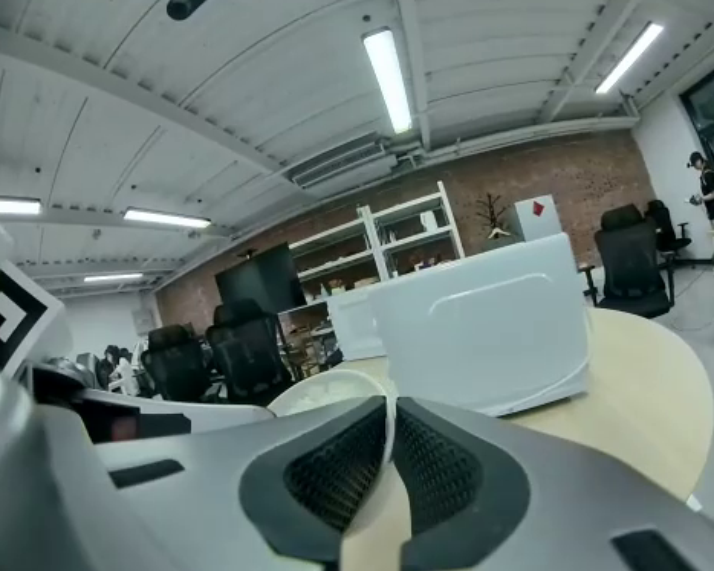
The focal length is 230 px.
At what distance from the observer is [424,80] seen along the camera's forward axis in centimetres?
162.4

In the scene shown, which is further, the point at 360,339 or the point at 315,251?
the point at 315,251

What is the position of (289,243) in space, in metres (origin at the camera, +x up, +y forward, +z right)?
(0.724, 3.983, -1.172)

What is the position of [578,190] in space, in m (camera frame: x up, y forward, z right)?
(1.474, 2.367, 3.252)

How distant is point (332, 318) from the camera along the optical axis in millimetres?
874

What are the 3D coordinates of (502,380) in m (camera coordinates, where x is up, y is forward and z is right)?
(-0.135, 0.267, 0.197)

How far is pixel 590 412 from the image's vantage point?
0.662ft

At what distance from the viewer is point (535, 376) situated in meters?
0.25

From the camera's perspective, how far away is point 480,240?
2955mm

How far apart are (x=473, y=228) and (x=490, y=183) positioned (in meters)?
0.72

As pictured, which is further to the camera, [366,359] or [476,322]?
[366,359]

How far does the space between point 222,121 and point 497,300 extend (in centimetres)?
270.0

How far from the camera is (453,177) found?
3.01 meters

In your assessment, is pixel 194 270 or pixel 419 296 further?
pixel 194 270

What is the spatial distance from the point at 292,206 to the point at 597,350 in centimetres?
419.4

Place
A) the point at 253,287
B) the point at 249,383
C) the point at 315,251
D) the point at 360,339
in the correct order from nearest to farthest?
the point at 360,339
the point at 249,383
the point at 253,287
the point at 315,251

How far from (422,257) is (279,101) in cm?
231.5

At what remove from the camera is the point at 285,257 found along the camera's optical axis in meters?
2.49

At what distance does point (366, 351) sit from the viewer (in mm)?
833

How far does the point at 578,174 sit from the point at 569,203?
1.758 ft

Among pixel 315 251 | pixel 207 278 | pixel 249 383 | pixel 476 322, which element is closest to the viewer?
pixel 476 322

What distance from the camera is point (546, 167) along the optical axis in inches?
99.11

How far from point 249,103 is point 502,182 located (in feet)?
10.70
